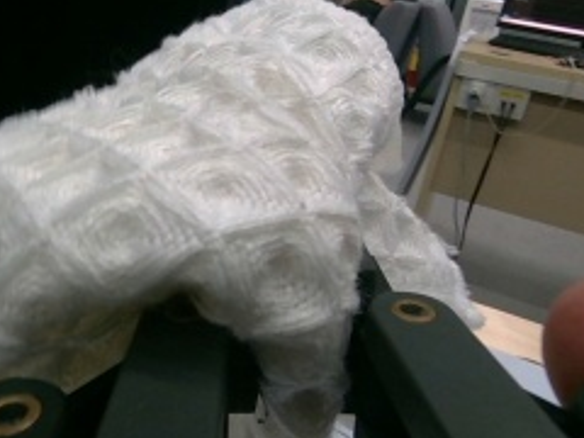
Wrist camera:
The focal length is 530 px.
The camera sees pixel 390,315 at a depth of 7.3 cm.
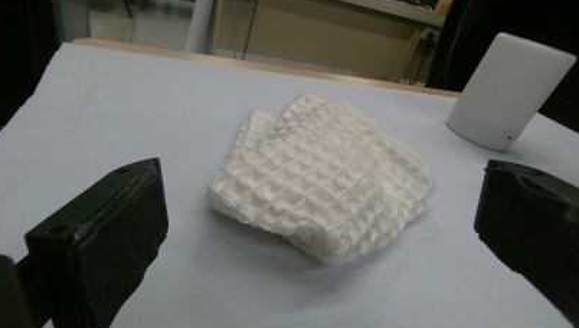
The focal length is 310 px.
The camera sees pixel 234,84 at a depth of 34.9 cm.
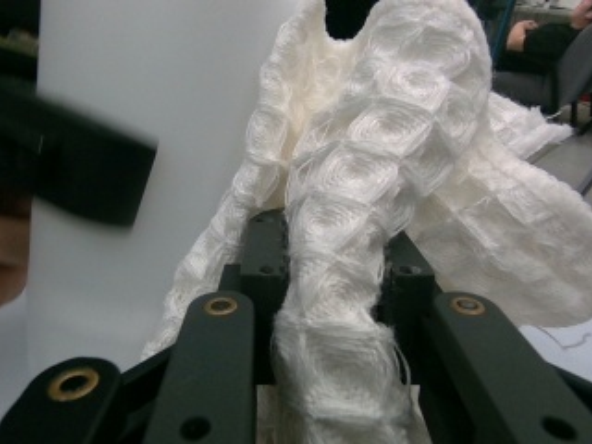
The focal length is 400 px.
The camera sees pixel 578,128 at a depth of 321.6 cm.
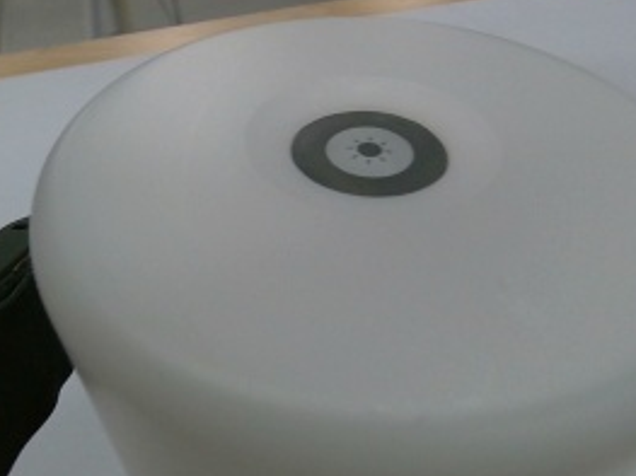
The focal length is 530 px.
The camera sees pixel 112,6 at a depth of 150.7 cm.
